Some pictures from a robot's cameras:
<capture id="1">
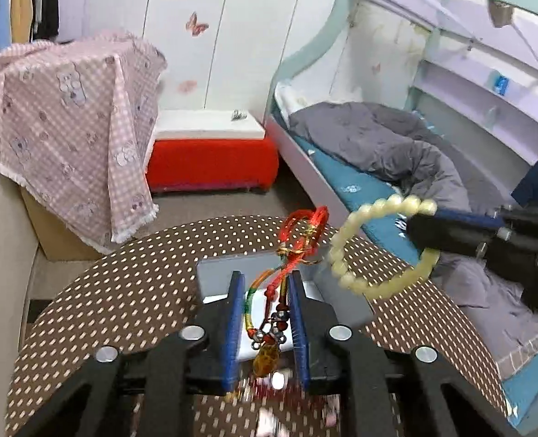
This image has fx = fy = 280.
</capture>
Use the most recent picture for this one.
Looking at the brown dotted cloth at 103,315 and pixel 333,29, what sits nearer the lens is the brown dotted cloth at 103,315.
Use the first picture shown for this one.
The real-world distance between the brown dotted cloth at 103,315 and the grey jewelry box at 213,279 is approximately 12.8 centimetres.
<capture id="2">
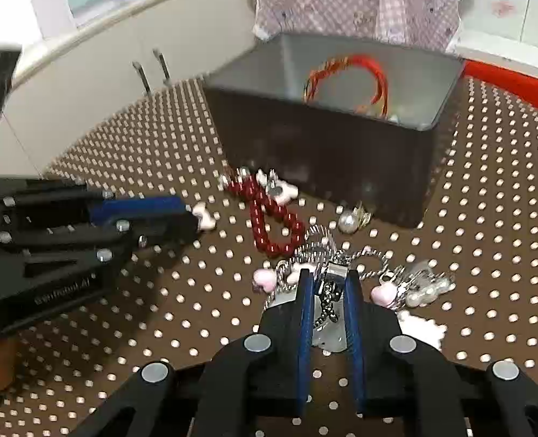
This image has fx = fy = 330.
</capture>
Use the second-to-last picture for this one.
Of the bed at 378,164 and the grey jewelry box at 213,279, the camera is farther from the bed.
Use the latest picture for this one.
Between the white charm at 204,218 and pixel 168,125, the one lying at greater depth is pixel 168,125.
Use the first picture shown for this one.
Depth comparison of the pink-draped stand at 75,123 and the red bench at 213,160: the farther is the red bench.
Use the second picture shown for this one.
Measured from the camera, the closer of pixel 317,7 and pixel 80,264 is pixel 80,264.
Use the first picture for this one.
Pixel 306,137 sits 133.8 centimetres from the camera.
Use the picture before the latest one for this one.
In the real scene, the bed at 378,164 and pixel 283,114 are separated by 59.6 centimetres, point to point.
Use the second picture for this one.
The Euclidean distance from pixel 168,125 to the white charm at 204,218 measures 14.5 centimetres.
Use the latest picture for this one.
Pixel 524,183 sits 17.3 centimetres from the camera.
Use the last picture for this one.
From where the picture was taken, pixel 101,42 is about 62.9 centimetres away.
